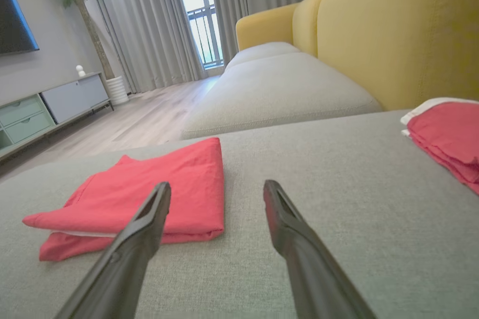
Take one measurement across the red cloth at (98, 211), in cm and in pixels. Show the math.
Real span ≈ 22.2 cm
Edge pixels: (29, 225), (223, 186)
Span in the image = √((223 - 29)² + (225 - 186)²) = 198 px
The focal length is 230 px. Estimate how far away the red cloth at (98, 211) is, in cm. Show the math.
Distance = focal length × real span / span in the image = 230 × 22.2 / 198 = 25.8 cm
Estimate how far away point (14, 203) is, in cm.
39.5
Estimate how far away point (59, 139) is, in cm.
234.5
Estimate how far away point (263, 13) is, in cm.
234.4
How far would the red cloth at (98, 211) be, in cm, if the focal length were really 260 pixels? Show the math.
Distance = focal length × real span / span in the image = 260 × 22.2 / 198 = 29.2 cm
